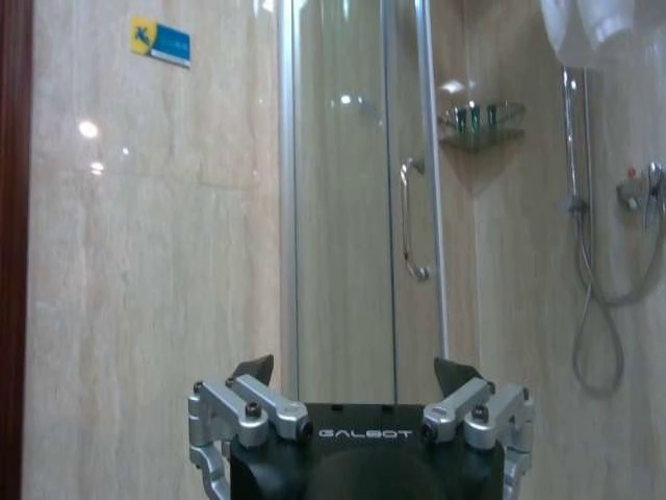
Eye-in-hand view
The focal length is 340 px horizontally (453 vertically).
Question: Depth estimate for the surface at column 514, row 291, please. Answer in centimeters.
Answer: The camera is 121.4 cm from the surface at column 514, row 291.

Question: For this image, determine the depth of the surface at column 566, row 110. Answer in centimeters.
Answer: It's roughly 110.8 cm from the lens.

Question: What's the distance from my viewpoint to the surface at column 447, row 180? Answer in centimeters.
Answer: Approximately 125.1 cm.

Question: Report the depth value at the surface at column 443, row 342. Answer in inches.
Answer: Roughly 21.2 in from the viewpoint.

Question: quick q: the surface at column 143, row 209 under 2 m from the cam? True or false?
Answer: True

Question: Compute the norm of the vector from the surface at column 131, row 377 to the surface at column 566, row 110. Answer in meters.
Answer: approx 1.351 m

